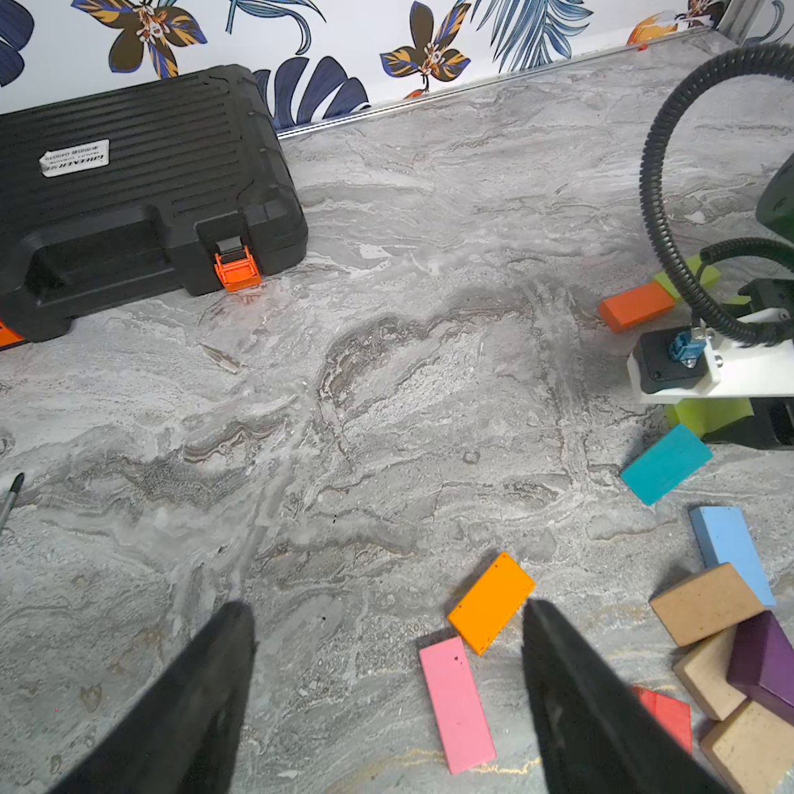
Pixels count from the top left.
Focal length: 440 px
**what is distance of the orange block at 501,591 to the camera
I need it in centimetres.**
The orange block at 501,591 sits about 29.8 centimetres away.

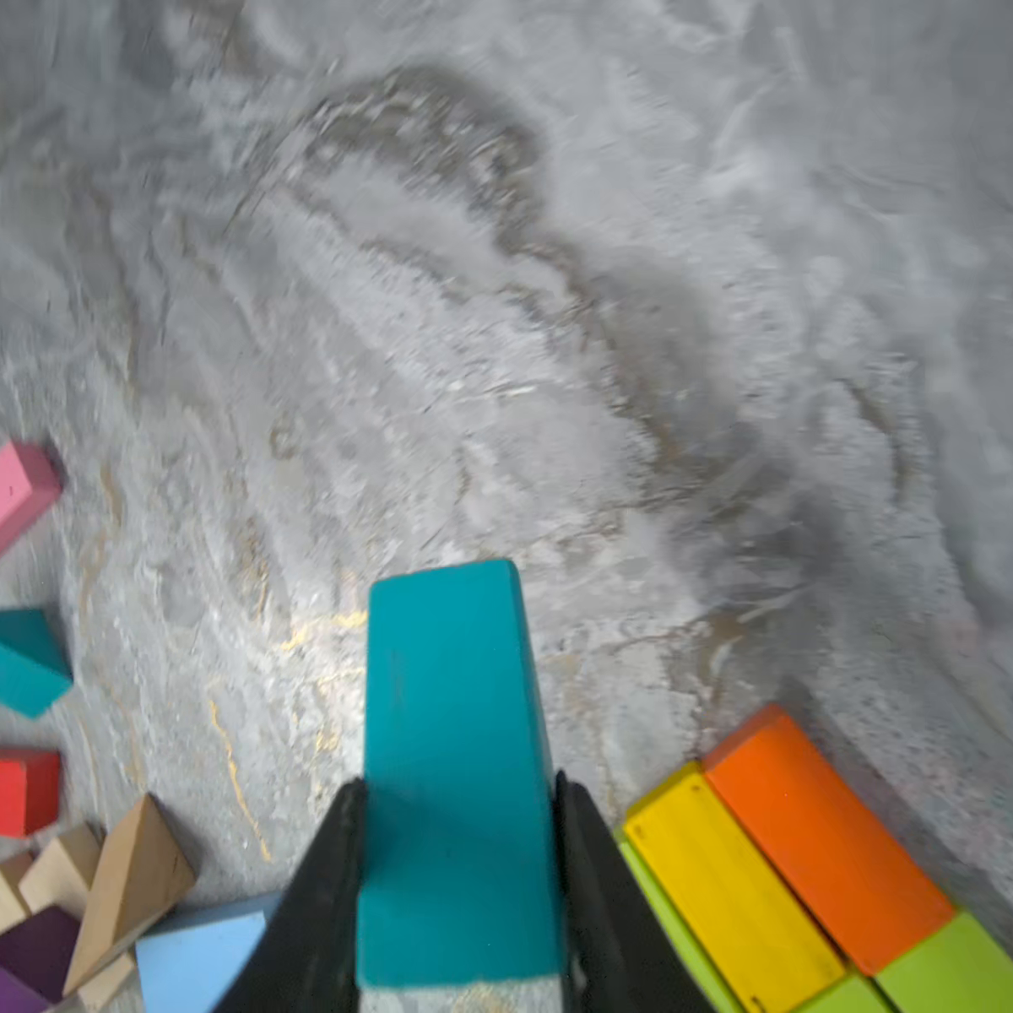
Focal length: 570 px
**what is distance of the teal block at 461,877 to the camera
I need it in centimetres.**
The teal block at 461,877 sits about 8.0 centimetres away.

